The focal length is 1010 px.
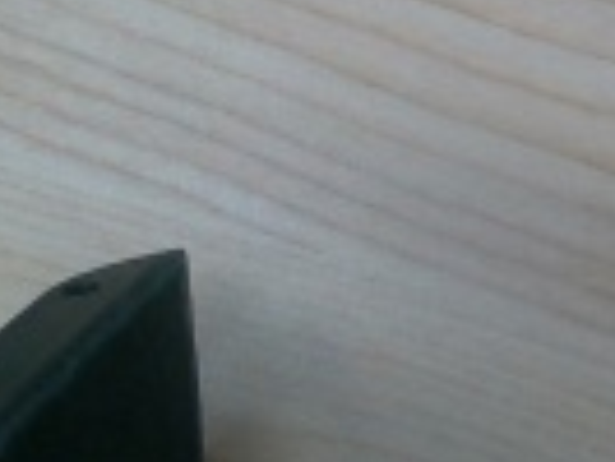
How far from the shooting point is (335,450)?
103mm

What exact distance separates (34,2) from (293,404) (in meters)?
0.067

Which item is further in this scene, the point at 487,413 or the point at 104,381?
the point at 487,413

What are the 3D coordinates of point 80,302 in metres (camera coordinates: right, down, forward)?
(-0.017, 0.006, 0.083)

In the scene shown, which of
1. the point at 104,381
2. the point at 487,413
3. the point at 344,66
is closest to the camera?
the point at 104,381

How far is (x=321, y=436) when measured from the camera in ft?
0.340

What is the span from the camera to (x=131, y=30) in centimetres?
13.5

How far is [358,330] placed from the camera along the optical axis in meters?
0.109

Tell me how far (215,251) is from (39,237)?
20mm

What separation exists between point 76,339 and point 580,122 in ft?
0.216

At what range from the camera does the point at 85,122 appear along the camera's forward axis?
129mm

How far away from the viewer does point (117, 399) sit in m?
0.079

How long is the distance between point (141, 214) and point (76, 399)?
0.049m

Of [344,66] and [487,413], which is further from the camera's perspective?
[344,66]

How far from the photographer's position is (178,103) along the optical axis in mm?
128

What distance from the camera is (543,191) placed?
0.113m

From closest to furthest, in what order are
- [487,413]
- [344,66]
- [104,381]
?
[104,381] < [487,413] < [344,66]

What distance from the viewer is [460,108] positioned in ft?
0.394

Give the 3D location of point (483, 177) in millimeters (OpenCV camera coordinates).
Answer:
(20, -6, 115)

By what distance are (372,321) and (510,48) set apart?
4.0 centimetres

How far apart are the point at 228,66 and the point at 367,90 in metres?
0.018

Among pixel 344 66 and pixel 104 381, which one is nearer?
pixel 104 381

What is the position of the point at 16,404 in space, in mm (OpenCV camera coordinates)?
(-18, 11, 69)
